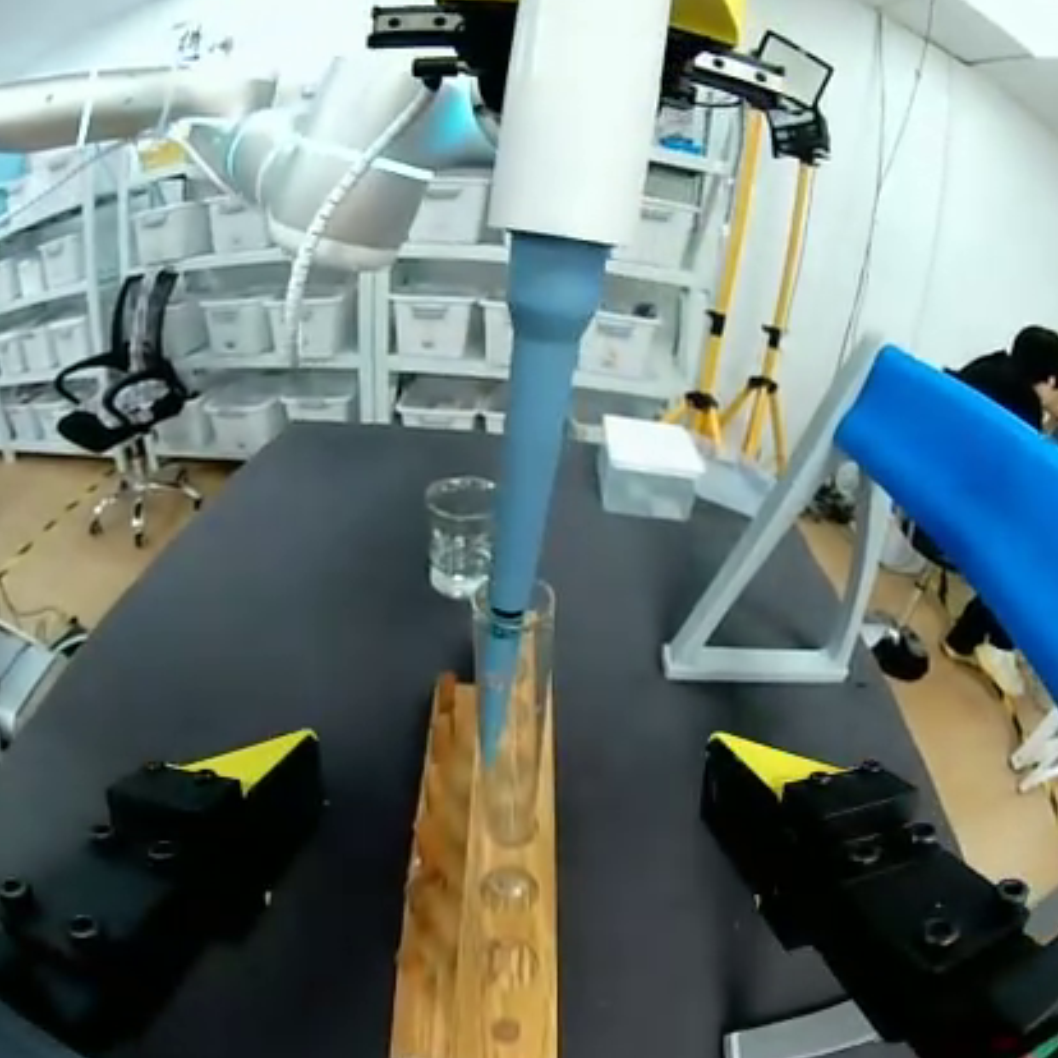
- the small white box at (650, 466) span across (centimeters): 11.0
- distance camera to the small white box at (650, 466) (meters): 0.550
